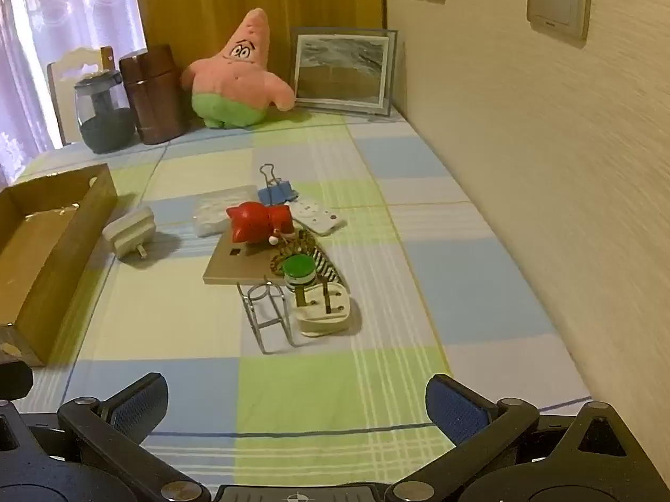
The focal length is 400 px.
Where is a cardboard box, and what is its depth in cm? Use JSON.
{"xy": [1, 294], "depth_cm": 42.6}
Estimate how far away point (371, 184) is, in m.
0.524
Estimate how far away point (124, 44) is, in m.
1.357
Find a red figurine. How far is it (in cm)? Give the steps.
Pixel: (255, 223)
Edges: (230, 221), (293, 225)
Apparent span = √((293 − 230)² + (225 − 221)²) = 63 px
Physical span ≈ 6.7 cm
Distance = focal length × physical span ÷ apparent span = 400 × 6.7 ÷ 63 = 42.5 cm
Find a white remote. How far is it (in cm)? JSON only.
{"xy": [319, 220], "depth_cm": 45.5}
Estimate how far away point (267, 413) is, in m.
0.291
